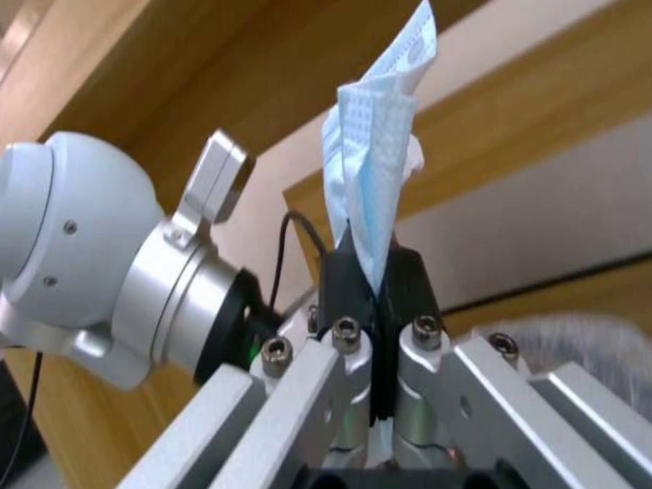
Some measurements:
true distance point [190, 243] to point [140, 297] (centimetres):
5.4
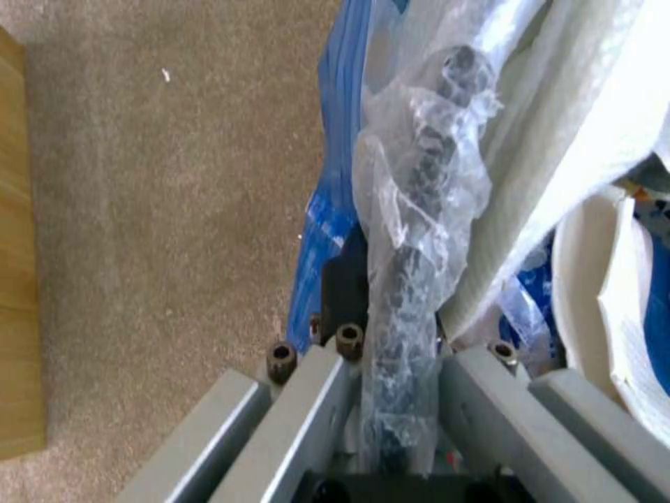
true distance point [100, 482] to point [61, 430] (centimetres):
6.1
